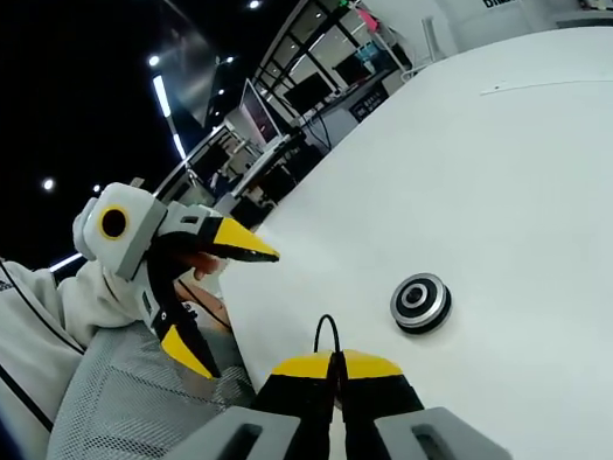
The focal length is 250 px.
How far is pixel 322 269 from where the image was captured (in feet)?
0.969

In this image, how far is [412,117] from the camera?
1.508ft

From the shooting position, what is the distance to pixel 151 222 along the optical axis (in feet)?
0.610

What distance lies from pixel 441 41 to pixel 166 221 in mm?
2147

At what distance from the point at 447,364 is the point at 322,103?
3002 mm

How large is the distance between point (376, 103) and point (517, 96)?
2102 mm

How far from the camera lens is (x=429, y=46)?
4.099 feet

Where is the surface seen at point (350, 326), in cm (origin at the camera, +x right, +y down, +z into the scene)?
(3.7, 8.3, 20.0)

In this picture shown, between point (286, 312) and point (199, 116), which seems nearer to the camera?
point (286, 312)

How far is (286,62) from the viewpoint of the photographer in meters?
4.097

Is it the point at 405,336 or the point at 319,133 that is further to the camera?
the point at 319,133

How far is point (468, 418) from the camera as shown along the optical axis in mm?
81

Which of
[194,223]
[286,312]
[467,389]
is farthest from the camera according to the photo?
[286,312]

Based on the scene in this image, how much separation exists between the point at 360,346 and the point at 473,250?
0.385ft

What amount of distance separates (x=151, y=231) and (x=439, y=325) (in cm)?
24.0

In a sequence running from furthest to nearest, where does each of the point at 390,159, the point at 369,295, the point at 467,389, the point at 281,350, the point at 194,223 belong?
the point at 390,159 → the point at 281,350 → the point at 369,295 → the point at 194,223 → the point at 467,389

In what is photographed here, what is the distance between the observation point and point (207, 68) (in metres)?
0.584

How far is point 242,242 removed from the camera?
0.507 ft

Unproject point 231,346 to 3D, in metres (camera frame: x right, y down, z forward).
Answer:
(-0.115, 0.171, 0.328)

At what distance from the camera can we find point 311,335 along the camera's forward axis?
226 millimetres

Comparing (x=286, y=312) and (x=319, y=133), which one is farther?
(x=319, y=133)

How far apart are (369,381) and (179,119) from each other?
518.2cm

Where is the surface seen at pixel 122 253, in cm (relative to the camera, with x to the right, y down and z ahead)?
(-15.8, 1.9, 16.7)
